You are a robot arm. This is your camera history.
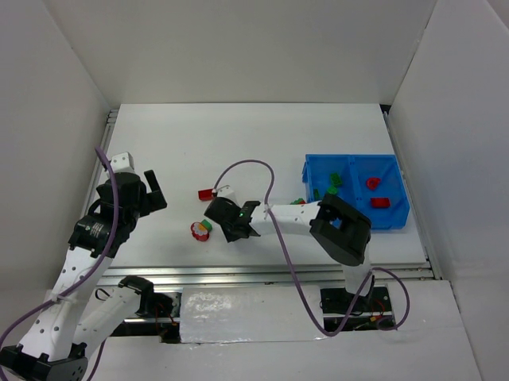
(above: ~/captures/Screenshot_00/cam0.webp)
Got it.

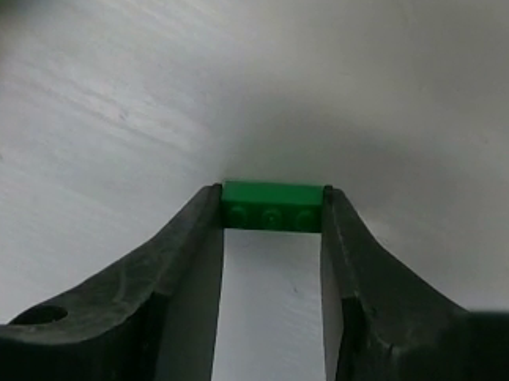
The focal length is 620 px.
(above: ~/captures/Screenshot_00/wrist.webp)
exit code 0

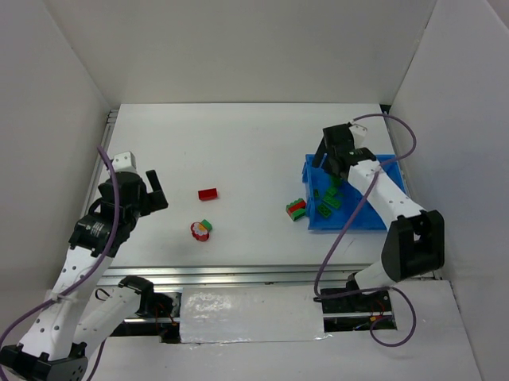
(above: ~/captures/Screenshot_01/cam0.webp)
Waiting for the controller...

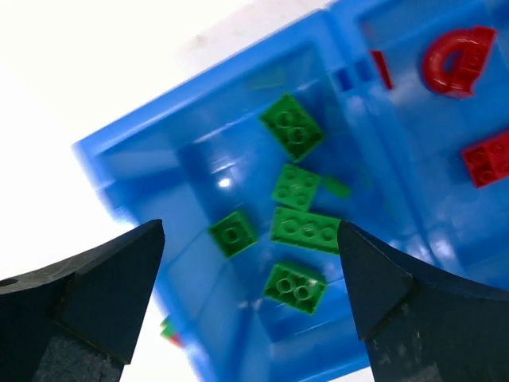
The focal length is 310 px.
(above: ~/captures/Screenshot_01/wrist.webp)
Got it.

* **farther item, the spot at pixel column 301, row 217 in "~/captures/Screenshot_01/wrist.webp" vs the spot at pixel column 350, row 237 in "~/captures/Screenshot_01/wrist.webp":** spot at pixel column 301, row 217 in "~/captures/Screenshot_01/wrist.webp"
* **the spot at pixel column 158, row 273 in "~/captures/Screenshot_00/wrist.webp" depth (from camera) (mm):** 94
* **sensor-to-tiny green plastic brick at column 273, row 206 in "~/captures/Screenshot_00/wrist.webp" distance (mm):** 145
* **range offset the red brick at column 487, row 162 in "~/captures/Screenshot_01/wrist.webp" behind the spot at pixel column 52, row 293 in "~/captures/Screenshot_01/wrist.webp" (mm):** 169
